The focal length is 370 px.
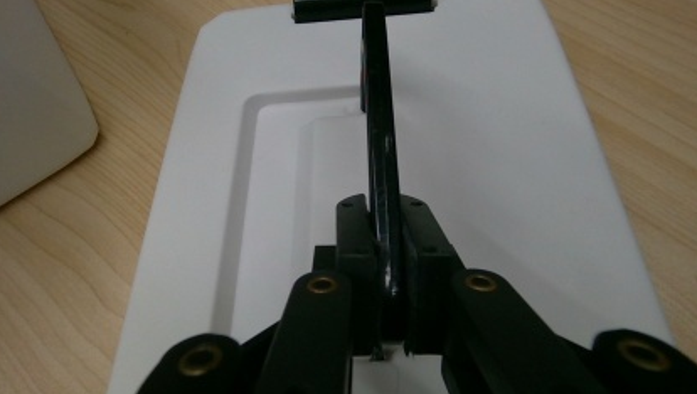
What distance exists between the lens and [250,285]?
151mm

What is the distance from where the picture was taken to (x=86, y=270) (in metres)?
0.180

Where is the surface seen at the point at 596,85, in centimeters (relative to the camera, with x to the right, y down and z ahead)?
(12.9, -5.8, 18.9)

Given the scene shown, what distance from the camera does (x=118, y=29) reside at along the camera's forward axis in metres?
0.230

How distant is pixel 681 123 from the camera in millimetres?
178

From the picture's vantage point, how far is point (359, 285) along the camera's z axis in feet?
0.250

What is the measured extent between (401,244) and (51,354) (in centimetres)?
18.3

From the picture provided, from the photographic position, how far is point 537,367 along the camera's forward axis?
5.1cm

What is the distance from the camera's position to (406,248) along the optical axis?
0.275 feet

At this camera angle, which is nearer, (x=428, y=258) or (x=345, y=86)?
(x=428, y=258)

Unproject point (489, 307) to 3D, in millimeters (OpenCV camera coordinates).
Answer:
(25, 19, 64)

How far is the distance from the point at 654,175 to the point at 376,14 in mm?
153

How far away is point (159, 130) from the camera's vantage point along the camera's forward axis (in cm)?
20.3

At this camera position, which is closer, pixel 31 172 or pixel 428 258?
pixel 428 258

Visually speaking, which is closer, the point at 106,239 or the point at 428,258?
the point at 428,258

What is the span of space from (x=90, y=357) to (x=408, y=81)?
20.0cm

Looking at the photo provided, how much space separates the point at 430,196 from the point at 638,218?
0.097m

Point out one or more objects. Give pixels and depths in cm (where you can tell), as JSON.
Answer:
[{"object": "lid", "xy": [497, 149]}, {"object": "thin handle bar", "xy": [377, 105], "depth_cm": 9.8}]
